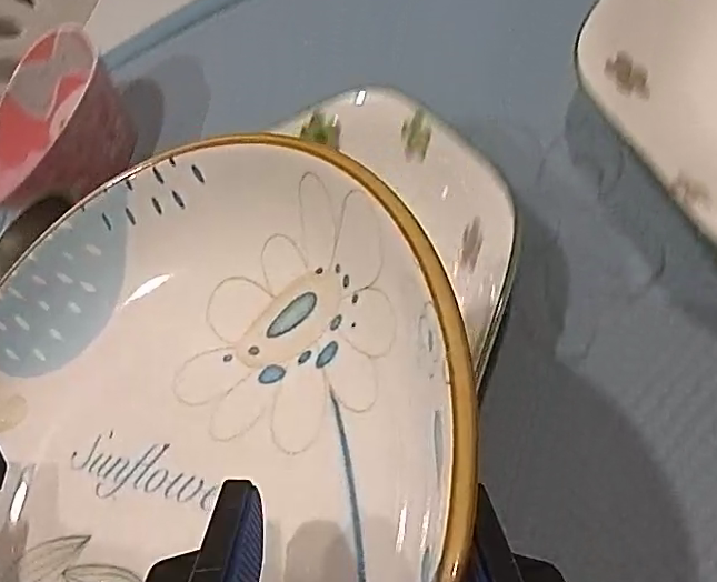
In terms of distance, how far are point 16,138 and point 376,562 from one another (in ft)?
1.511

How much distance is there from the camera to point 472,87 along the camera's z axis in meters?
0.299

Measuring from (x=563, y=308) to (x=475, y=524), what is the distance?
0.480 ft

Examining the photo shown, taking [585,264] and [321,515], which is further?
[585,264]

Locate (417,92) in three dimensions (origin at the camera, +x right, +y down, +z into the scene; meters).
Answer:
(0.028, -0.094, 0.315)

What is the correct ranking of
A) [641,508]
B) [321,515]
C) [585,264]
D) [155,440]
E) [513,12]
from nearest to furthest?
[321,515], [155,440], [641,508], [585,264], [513,12]

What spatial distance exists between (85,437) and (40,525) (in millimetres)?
29

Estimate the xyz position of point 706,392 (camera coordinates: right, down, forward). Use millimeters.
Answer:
(108, 30, 192)

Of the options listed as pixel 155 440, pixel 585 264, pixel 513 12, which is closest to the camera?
pixel 155 440

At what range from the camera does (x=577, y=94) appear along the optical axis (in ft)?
0.873

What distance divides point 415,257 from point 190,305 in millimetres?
81

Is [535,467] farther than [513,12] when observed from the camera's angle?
No

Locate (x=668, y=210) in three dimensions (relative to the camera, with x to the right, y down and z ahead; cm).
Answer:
(10.9, -2.9, 22.4)

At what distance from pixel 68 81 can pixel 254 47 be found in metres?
0.155

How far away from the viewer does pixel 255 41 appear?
414 millimetres

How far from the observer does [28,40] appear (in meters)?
0.694

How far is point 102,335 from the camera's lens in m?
0.196

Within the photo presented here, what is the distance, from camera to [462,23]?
321 mm

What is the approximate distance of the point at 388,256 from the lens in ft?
0.437

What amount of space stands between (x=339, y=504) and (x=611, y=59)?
18.7cm

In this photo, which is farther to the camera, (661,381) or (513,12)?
(513,12)

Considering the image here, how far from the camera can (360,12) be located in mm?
369

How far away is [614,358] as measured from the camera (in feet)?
0.701
